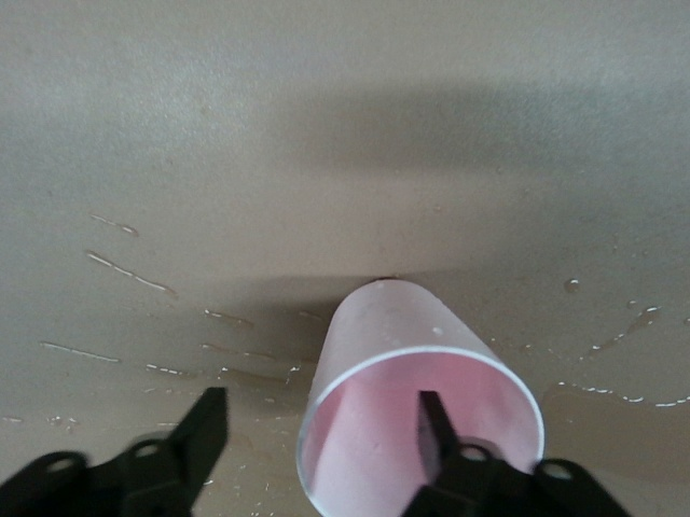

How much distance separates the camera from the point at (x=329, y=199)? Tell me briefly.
Around 185 mm.
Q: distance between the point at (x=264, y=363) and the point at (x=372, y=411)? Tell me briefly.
It comes to 59 mm.
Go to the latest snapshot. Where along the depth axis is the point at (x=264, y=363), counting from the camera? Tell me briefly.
Around 212 mm.
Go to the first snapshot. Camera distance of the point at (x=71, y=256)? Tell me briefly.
Its depth is about 190 mm.
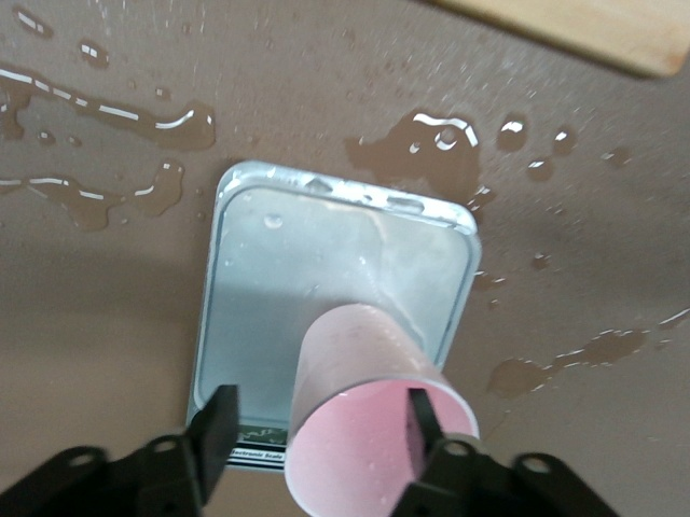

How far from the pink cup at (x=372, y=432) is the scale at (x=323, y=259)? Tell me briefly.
Looks like 87 mm.
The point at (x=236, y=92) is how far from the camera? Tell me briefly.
Roughly 221 mm.
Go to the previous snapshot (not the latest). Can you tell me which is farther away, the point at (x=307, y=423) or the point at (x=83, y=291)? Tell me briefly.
The point at (x=83, y=291) is further.
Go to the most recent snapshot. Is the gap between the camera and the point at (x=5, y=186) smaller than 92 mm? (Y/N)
N
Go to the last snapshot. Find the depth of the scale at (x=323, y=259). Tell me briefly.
Depth: 216 mm.
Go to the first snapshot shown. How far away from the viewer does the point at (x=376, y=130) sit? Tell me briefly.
176 mm, roughly.
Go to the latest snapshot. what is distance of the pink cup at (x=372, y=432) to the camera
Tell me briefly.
184 mm from the camera.
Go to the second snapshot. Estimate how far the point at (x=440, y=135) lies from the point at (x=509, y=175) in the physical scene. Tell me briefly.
About 51 mm, straight-line.
